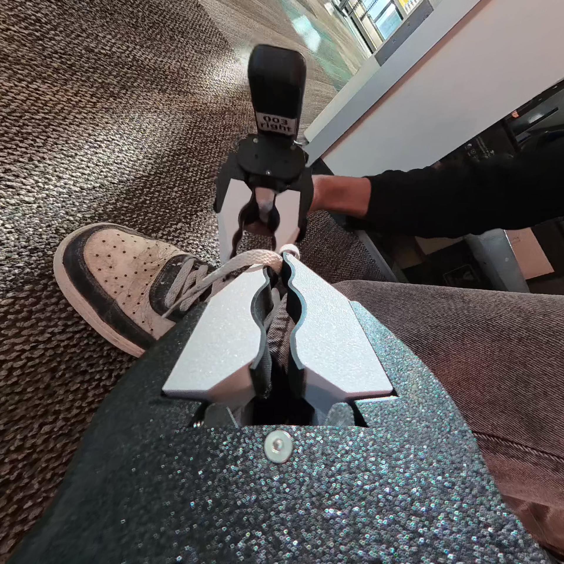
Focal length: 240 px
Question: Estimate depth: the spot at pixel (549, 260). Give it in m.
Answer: Estimated at 1.11 meters.

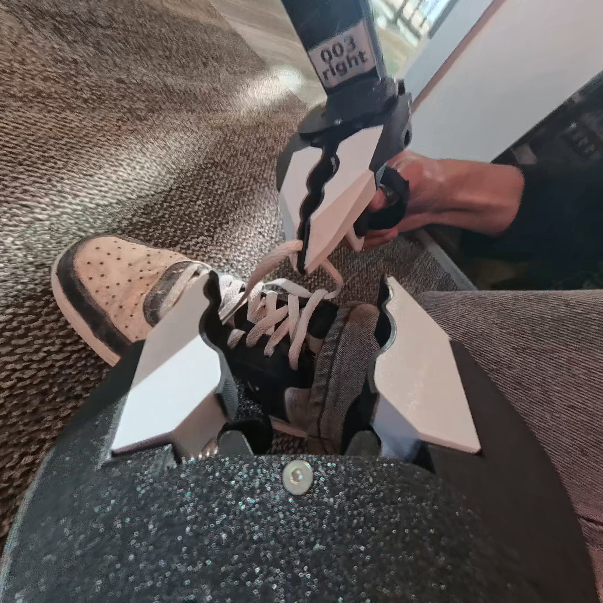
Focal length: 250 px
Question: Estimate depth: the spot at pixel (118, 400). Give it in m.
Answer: Estimated at 0.07 meters.

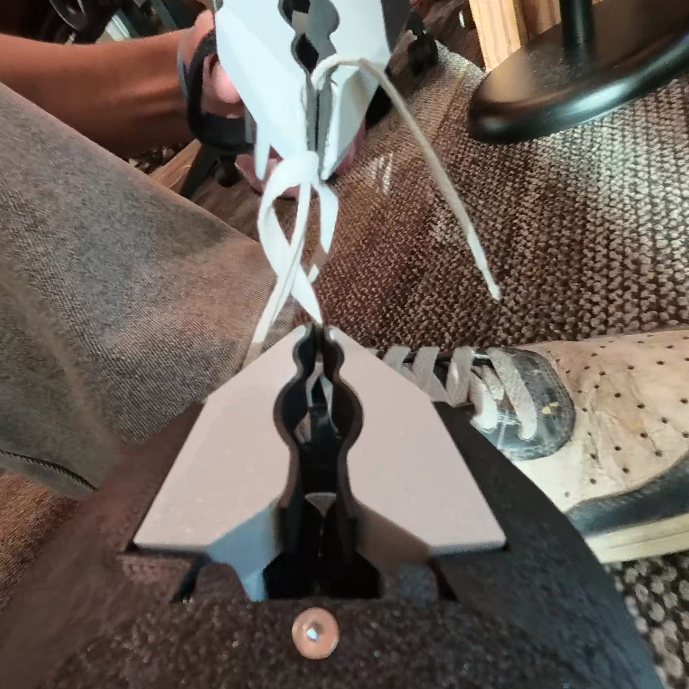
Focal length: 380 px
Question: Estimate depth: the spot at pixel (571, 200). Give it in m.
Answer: Estimated at 0.33 meters.

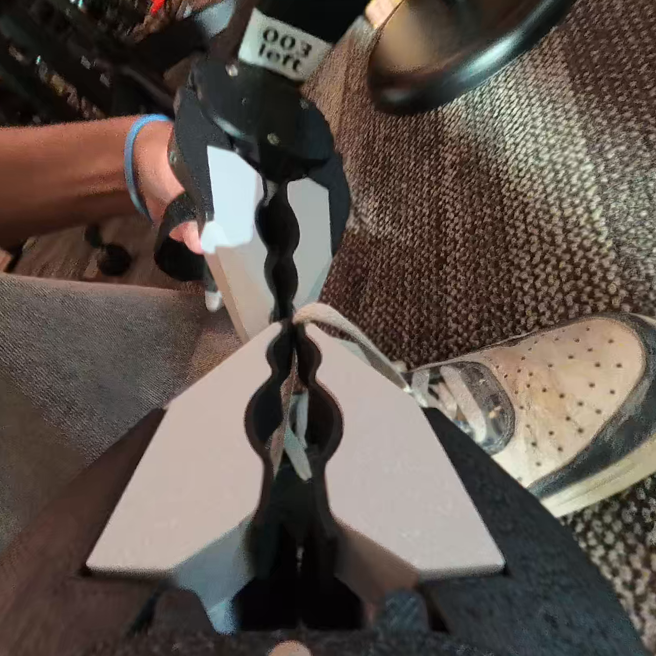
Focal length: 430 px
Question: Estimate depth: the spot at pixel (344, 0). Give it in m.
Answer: Estimated at 0.19 meters.

